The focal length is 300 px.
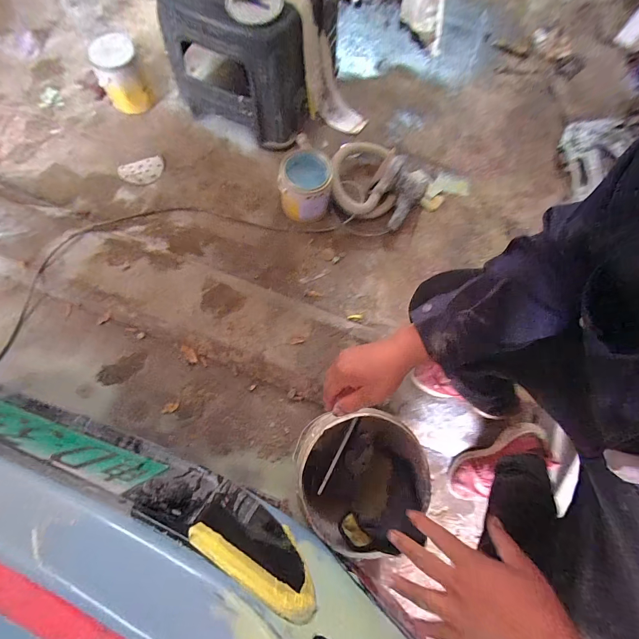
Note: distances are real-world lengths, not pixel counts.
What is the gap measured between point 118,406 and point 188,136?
0.952 meters

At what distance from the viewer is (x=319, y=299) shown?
95.8 cm

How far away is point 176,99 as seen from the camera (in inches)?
44.26

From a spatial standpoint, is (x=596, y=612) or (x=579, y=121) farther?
(x=579, y=121)

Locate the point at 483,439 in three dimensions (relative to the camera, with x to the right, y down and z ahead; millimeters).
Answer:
(447, 326, 827)

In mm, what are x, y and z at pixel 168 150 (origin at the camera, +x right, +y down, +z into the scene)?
(-551, -616, 1109)

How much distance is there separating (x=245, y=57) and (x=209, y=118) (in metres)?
0.276

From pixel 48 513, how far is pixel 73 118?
4.686 feet

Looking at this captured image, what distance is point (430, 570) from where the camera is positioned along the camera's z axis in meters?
0.368

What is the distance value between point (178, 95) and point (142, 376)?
1.025 m

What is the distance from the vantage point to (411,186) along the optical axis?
1013 mm

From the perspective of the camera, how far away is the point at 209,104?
1.034 meters

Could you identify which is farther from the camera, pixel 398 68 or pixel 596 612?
pixel 398 68

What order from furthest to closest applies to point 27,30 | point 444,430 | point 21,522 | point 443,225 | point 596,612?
1. point 27,30
2. point 443,225
3. point 444,430
4. point 596,612
5. point 21,522

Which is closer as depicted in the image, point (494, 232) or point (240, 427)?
point (240, 427)

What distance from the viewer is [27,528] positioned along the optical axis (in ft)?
0.873

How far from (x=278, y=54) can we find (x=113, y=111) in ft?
2.269

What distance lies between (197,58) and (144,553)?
1.634 m

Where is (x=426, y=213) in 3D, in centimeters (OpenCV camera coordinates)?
(37.3, -37.2, 106.1)

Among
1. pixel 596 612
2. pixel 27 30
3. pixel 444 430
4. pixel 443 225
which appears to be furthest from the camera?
pixel 27 30

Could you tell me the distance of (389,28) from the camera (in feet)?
4.287

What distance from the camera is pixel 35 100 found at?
112.8 centimetres

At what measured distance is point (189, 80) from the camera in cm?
99.4
